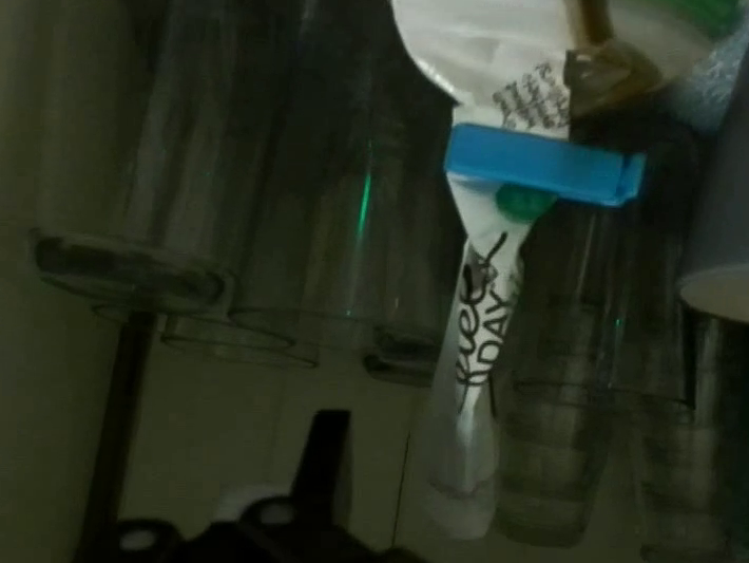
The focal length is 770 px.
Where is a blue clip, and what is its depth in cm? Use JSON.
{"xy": [590, 175], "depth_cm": 22.2}
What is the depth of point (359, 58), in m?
0.292
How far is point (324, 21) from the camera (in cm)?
28.8
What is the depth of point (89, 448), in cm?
39.5
